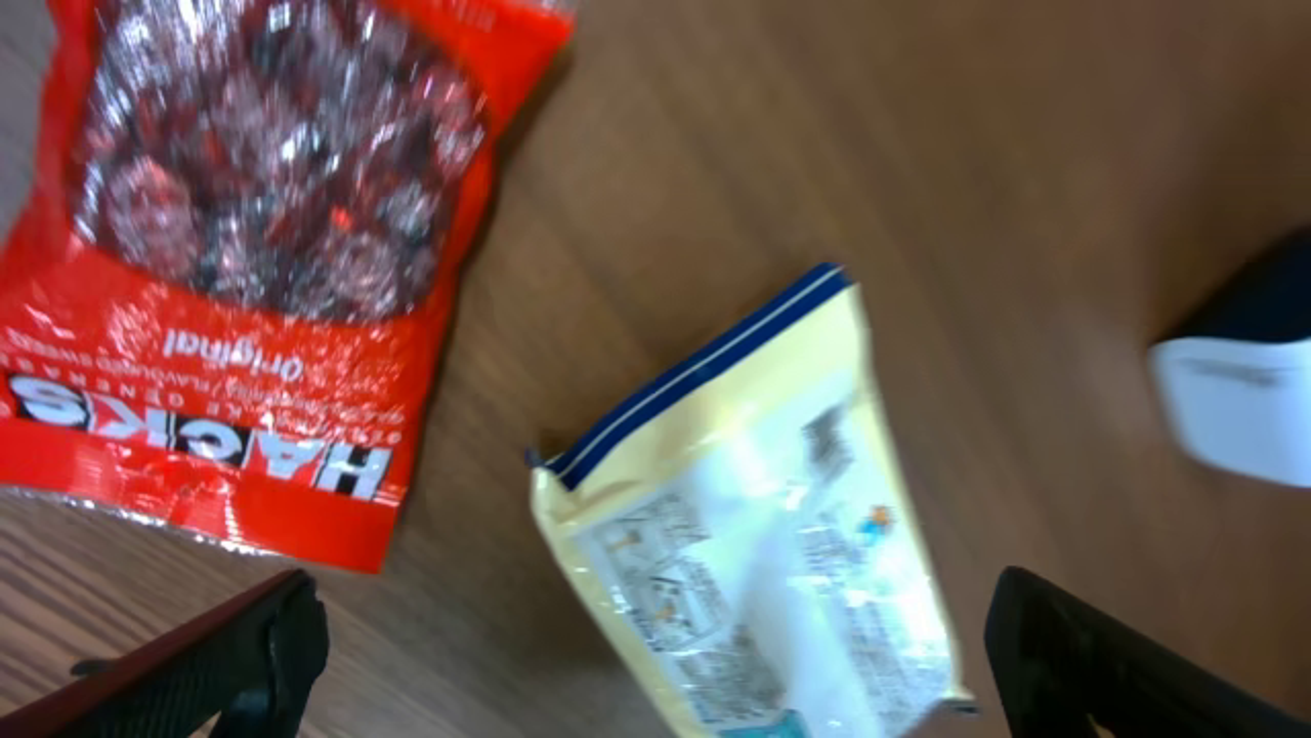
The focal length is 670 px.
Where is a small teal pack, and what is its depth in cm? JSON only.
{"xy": [726, 513], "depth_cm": 21.8}
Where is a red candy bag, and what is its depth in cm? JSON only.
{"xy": [248, 224], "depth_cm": 15.1}
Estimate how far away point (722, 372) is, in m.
0.211
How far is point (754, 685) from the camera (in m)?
0.244
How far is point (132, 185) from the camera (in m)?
0.141
